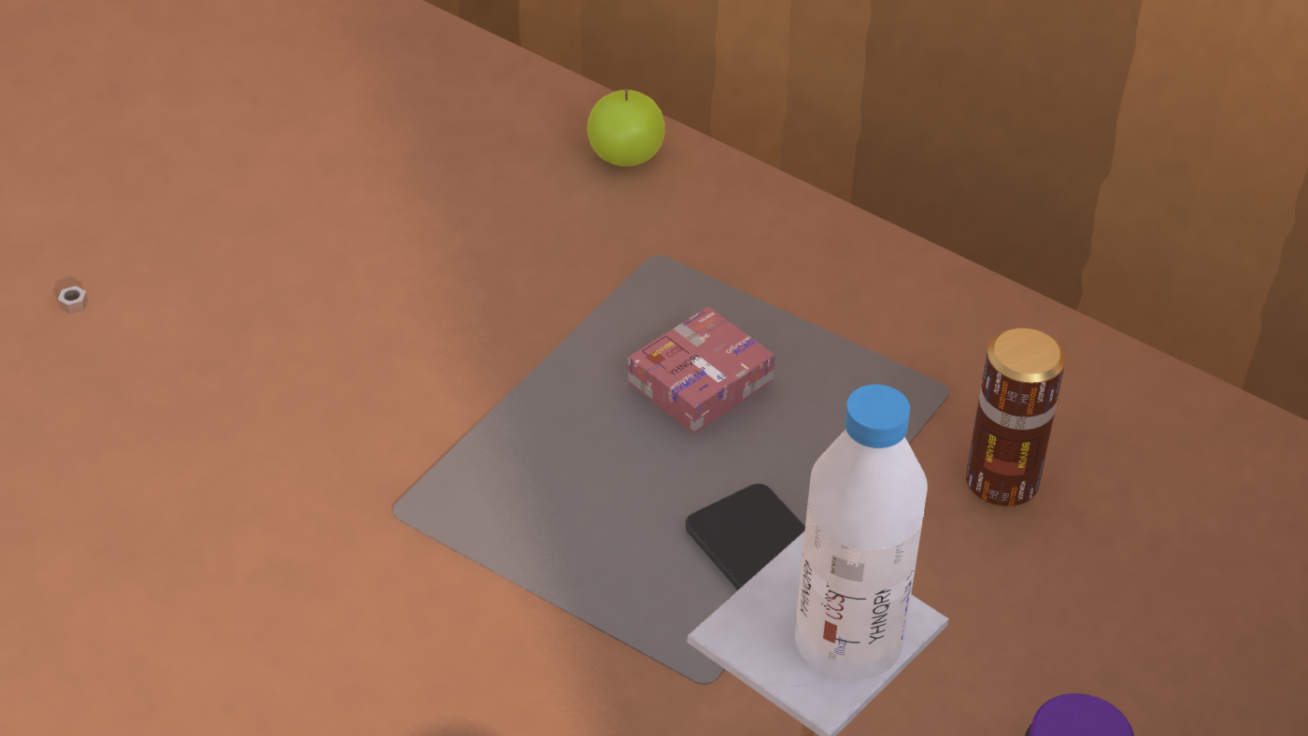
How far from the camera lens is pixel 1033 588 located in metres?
1.492

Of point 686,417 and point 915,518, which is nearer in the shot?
point 915,518

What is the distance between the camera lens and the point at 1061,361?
146.3 cm

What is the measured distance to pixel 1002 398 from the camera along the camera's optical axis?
57.90 inches

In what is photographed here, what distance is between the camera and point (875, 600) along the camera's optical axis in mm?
1081

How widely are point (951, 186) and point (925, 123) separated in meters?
0.064

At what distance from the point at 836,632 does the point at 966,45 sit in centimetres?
85.8

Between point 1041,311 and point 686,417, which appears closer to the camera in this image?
point 686,417

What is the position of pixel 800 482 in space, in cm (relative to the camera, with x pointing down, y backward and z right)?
(8.3, -155.7, 10.6)

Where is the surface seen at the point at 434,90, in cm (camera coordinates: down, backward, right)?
(-24.3, -188.5, -19.2)

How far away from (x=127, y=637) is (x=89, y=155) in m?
0.526

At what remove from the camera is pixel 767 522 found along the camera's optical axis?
59.75 inches

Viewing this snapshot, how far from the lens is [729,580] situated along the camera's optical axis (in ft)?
4.881

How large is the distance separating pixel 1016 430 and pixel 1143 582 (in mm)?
140

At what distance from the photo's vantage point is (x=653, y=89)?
2113 millimetres

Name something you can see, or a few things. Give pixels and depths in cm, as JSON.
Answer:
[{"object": "bottle", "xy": [861, 541], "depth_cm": 104.9}, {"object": "can", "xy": [1015, 417], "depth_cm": 147.6}]

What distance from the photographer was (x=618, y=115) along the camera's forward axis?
1772 millimetres

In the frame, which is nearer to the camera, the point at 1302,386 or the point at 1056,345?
the point at 1056,345
